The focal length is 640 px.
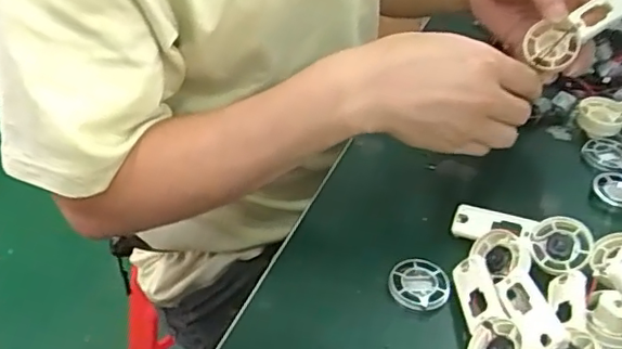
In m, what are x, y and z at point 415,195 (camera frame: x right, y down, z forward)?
(0.085, 0.017, 0.519)

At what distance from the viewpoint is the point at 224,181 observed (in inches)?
17.09

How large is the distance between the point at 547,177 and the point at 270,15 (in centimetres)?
26.7

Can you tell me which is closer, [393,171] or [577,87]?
[393,171]

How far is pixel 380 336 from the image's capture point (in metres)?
0.398

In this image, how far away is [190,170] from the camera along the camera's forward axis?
0.423 metres

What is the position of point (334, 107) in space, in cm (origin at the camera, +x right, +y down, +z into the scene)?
(1.5, -4.4, 42.1)

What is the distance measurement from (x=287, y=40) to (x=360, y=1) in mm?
90

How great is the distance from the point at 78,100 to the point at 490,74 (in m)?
0.266

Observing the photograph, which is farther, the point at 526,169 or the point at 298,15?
the point at 526,169

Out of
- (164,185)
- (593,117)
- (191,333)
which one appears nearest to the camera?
(164,185)

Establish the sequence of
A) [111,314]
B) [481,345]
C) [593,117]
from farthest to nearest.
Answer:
1. [111,314]
2. [593,117]
3. [481,345]

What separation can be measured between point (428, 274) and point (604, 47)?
32.9 centimetres

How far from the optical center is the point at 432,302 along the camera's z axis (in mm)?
417

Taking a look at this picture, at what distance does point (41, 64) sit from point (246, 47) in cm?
13.9

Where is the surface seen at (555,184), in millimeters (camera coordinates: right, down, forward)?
(201, 8, 526)

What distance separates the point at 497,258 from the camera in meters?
0.431

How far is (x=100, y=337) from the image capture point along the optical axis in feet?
4.348

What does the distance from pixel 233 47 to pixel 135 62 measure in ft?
0.234

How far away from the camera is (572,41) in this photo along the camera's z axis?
484 millimetres

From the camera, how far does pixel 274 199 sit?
607mm

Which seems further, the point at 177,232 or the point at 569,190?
the point at 177,232

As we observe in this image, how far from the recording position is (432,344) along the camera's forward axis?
1.317 ft
